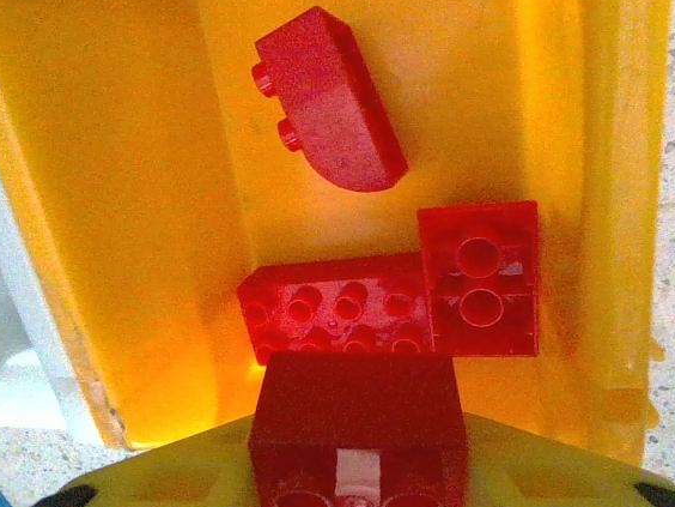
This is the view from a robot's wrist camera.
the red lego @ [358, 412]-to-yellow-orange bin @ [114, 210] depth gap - 4.0 centimeters.
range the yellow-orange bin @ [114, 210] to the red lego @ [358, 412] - 7.8 centimeters.
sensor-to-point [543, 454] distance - 6.9 centimeters.
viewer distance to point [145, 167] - 12.4 centimeters.
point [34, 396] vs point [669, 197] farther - Point [34, 396].
